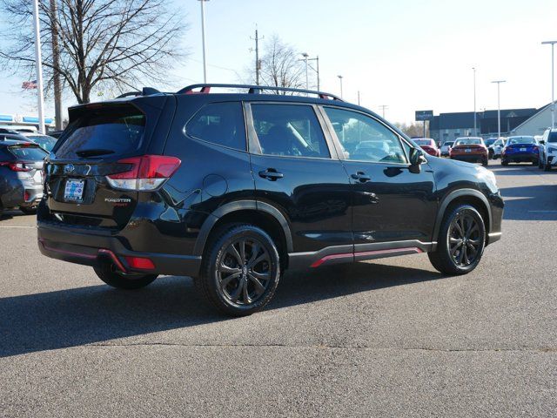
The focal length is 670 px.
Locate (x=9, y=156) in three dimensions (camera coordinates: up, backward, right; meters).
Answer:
(0.97, -12.22, -4.94)

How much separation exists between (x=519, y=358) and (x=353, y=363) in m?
1.07

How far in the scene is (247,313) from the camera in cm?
543

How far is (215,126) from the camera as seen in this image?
5.42 m

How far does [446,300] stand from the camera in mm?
5914

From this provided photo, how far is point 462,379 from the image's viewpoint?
395 cm

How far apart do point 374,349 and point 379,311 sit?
3.48ft

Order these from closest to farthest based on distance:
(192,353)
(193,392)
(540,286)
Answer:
(193,392), (192,353), (540,286)

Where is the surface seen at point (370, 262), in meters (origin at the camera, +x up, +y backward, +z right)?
(-0.64, -7.95, 1.10)

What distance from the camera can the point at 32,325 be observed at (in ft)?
17.1

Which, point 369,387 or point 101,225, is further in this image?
point 101,225

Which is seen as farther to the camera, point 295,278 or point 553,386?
point 295,278

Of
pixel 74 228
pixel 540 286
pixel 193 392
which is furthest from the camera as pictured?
pixel 540 286

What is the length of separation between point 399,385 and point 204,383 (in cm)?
113

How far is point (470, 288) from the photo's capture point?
6.40 m

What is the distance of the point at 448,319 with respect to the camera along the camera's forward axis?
5.28m

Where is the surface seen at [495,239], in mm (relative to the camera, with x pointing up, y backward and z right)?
(-331, -7332, 2391)

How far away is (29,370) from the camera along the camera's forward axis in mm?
4172

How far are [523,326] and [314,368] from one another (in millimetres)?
1851

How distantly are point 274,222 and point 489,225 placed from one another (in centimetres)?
290

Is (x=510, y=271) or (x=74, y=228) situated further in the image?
(x=510, y=271)

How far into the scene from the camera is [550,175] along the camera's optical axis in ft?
84.1

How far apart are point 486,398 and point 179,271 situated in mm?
2425
